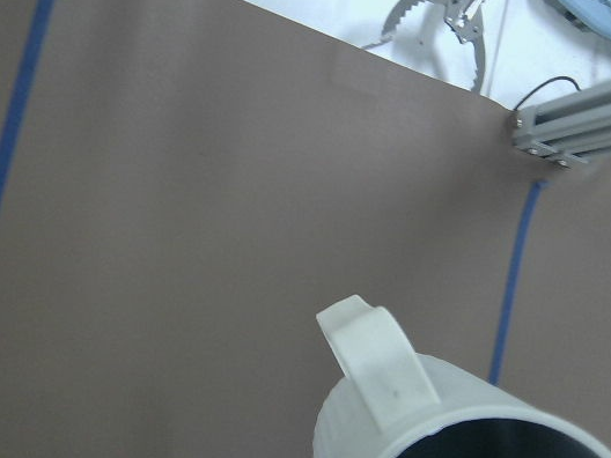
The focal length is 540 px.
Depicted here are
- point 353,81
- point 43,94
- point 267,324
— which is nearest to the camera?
point 43,94

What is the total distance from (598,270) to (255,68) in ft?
1.158

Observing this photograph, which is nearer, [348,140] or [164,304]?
[164,304]

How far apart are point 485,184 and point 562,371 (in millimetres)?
181

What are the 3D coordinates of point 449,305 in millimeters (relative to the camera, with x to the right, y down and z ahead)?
(118, 63, 441)

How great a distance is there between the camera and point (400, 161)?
16.94 inches

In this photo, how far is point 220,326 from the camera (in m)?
0.382

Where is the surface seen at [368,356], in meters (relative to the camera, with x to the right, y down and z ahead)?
(0.018, 0.038, 0.158)

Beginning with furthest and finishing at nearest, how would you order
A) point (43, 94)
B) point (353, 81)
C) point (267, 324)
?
point (353, 81) > point (267, 324) > point (43, 94)

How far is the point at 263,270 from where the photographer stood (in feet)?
1.288

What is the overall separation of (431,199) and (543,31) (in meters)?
0.302

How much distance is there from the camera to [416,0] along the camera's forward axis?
1.702 feet

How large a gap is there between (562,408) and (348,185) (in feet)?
0.913

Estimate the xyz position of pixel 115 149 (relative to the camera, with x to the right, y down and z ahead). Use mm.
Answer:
(-128, -54, 362)

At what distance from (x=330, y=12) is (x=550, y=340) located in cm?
35.4

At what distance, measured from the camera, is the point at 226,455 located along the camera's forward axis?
38.0cm

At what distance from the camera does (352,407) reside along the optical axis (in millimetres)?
166

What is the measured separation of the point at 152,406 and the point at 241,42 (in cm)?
26.5

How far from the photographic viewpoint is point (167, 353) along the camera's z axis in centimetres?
37.0

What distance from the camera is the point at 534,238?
0.469 m

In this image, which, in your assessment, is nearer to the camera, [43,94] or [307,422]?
[43,94]

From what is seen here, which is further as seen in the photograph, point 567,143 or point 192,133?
point 567,143

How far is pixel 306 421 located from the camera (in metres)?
0.400
